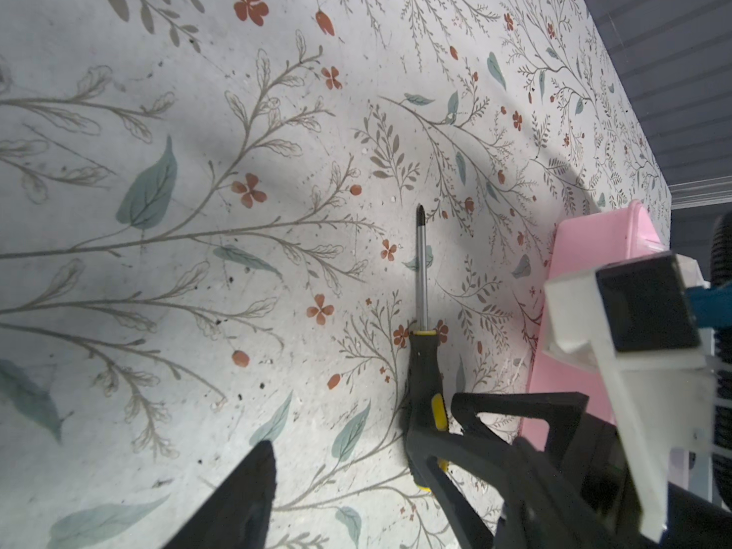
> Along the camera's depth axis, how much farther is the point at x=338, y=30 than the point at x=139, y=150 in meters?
0.051 meters.
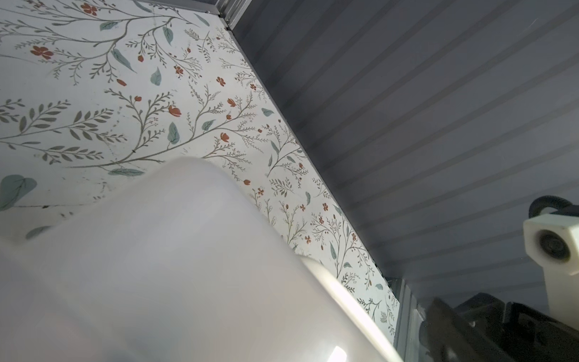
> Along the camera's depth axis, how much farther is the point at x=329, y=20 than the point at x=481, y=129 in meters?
0.064 meters.
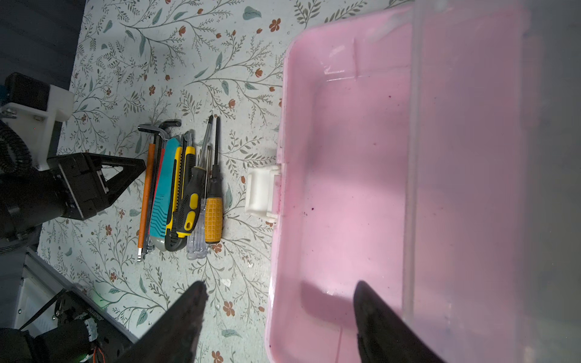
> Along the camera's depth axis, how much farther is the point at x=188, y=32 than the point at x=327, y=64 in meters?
0.124 meters.
